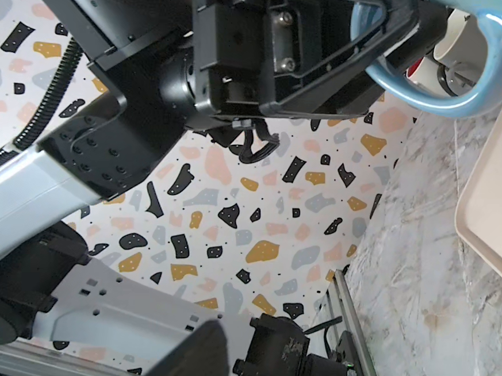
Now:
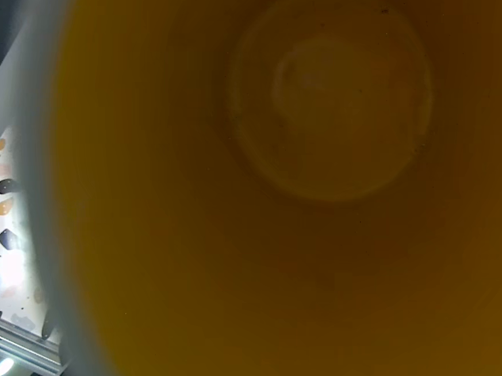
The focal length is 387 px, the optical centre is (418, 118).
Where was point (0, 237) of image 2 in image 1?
out of view
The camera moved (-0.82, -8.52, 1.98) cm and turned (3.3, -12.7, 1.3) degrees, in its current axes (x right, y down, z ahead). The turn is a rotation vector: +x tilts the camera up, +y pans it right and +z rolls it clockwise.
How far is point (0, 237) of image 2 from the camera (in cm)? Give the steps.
Match in image 1: out of view, so can't triangulate
Depth by eye: about 73.0 cm
